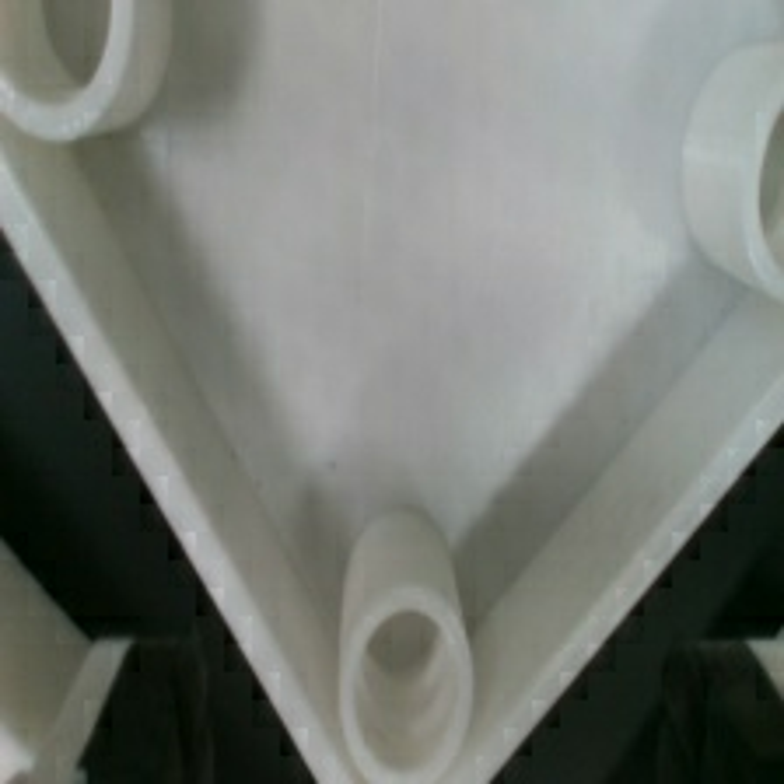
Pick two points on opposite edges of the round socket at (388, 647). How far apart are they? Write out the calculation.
Real size ≈ 3.3 cm
Edges: (341, 647), (467, 647)
Size in pixels = 467 − 341 = 126 px
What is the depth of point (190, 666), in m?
0.079
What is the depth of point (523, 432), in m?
0.157
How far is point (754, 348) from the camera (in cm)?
14.6
